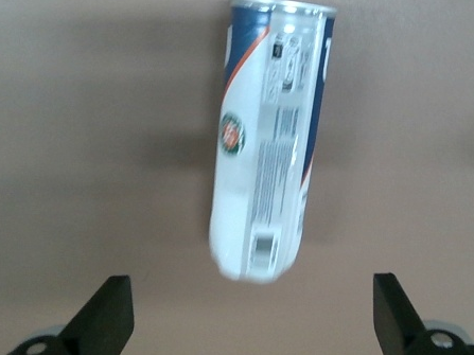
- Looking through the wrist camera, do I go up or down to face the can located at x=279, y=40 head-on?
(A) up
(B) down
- A
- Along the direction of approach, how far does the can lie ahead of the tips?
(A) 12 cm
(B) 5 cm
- A
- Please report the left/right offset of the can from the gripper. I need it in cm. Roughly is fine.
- 1 cm to the right
